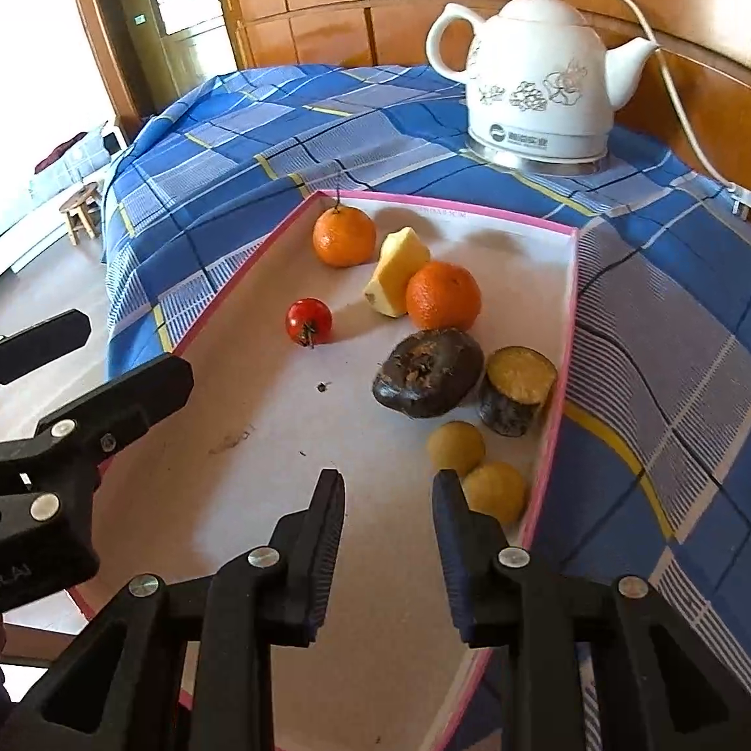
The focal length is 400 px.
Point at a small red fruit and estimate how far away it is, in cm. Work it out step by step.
Position in the image: (310, 319)
Edge pixels: (309, 298), (309, 346)
Size in pixels = 346 − 298 = 48 px
Physical size ≈ 2.6 cm
Depth = focal length × physical size ÷ size in pixels = 400 × 2.6 ÷ 48 = 21.7 cm
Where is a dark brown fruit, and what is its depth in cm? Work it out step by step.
Position in the image: (427, 375)
Edge pixels: (400, 411), (462, 331)
Size in pixels = √((462 − 400)² + (411 − 331)²) = 101 px
Physical size ≈ 4.5 cm
Depth = focal length × physical size ÷ size in pixels = 400 × 4.5 ÷ 101 = 17.8 cm
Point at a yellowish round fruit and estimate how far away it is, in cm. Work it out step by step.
Position in the image: (456, 443)
Edge pixels: (434, 467), (477, 429)
Size in pixels = √((477 − 434)² + (467 − 429)²) = 57 px
Physical size ≈ 2.3 cm
Depth = focal length × physical size ÷ size in pixels = 400 × 2.3 ÷ 57 = 16.1 cm
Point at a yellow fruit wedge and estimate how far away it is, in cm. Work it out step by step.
Position in the image: (404, 254)
Edge pixels: (379, 311), (415, 231)
Size in pixels = √((415 − 379)² + (311 − 231)²) = 88 px
Physical size ≈ 4.9 cm
Depth = focal length × physical size ÷ size in pixels = 400 × 4.9 ÷ 88 = 22.3 cm
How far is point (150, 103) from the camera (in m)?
2.839
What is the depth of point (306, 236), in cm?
27.3
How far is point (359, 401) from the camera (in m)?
0.199
